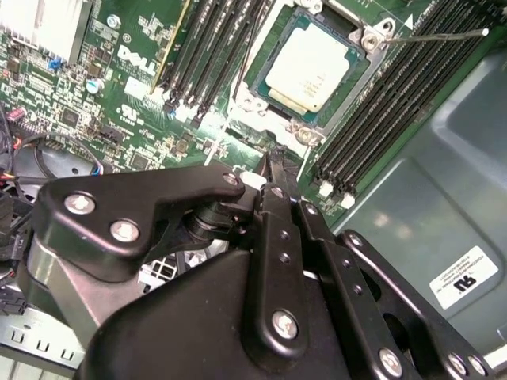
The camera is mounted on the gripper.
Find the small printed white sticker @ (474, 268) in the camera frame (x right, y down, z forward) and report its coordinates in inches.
(3.9, 1.4, 5.5)
